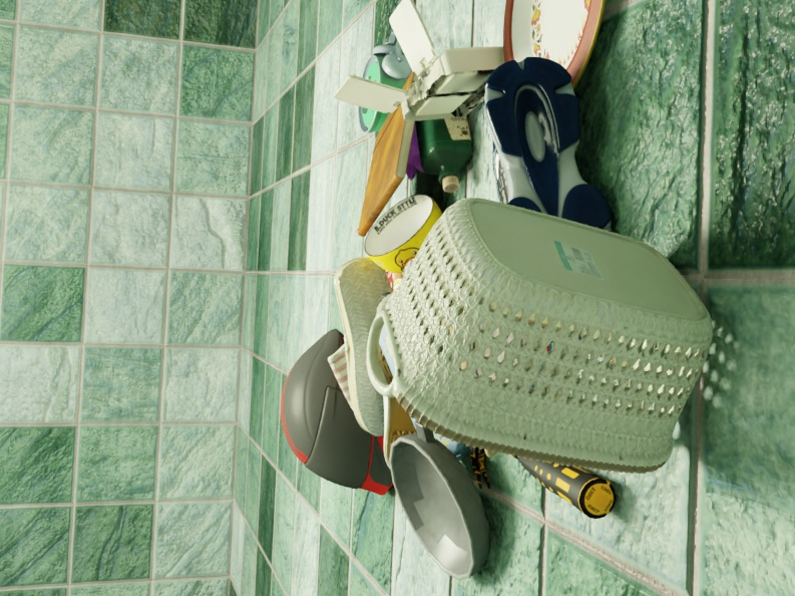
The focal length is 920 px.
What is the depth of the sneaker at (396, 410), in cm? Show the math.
Edge pixels: (384, 323), (433, 440)
Real span parallel to the image plane ≈ 17.6 cm
Span in pixels = √((433 - 384)² + (440 - 323)²) = 127 px
Depth = focal length × real span / span in pixels = 920 × 17.6 / 127 = 127.5 cm
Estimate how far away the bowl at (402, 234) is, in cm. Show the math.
Edge pixels: (429, 196), (375, 264)
Real span parallel to the image plane ≈ 11.9 cm
Span in pixels = √((429 - 375)² + (264 - 196)²) = 87 px
Depth = focal length × real span / span in pixels = 920 × 11.9 / 87 = 125.8 cm
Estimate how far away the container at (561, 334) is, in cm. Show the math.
Edge pixels: (382, 299), (697, 381)
Real span parallel to the image plane ≈ 25.0 cm
Span in pixels = √((697 - 382)² + (381 - 299)²) = 325 px
Depth = focal length × real span / span in pixels = 920 × 25.0 / 325 = 70.8 cm
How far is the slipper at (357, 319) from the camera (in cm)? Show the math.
Edge pixels: (365, 257), (365, 430)
Real span parallel to the image plane ≈ 24.7 cm
Span in pixels = 430 - 257 = 173 px
Depth = focal length × real span / span in pixels = 920 × 24.7 / 173 = 131.4 cm
